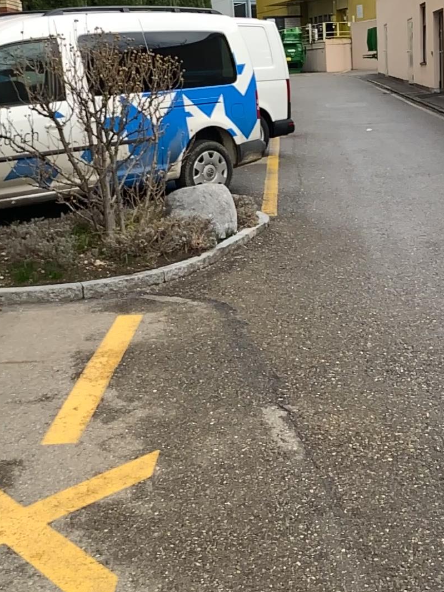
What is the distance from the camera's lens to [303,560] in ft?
8.95

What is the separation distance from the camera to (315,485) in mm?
3170

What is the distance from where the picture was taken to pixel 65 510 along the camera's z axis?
2.98 m

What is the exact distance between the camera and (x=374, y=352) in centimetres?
436

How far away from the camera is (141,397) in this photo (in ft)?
13.1

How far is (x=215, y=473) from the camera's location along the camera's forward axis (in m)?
3.30

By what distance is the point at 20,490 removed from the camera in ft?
10.6

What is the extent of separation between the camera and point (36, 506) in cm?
293
